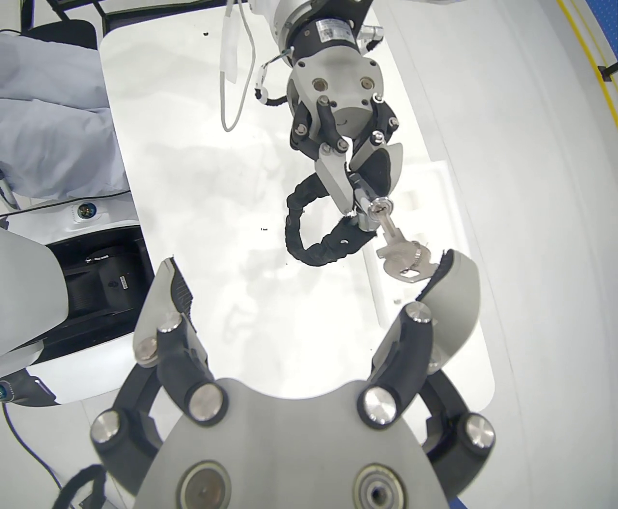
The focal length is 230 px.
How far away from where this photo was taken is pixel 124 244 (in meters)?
0.711

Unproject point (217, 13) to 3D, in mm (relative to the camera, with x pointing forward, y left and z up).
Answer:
(443, 175, 485)

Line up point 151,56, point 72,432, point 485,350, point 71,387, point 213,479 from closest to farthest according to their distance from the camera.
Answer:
1. point 213,479
2. point 151,56
3. point 485,350
4. point 71,387
5. point 72,432

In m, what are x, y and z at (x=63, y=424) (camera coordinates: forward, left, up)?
(0.866, 1.020, -0.770)

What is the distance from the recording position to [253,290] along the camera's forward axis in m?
0.430

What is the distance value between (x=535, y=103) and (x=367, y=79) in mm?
2019

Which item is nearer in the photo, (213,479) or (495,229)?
(213,479)

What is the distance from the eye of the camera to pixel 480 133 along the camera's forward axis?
4.058 feet

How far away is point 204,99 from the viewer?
1.419 feet

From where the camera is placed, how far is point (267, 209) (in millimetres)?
442

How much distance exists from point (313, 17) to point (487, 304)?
4.882ft

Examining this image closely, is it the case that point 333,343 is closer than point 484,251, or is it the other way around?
point 333,343

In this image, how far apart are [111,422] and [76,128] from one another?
2.135ft

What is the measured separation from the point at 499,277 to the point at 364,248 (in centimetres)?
121.9

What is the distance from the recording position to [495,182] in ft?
4.039

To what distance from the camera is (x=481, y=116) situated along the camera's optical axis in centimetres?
124.6

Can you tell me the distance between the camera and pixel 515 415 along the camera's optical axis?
1148 mm
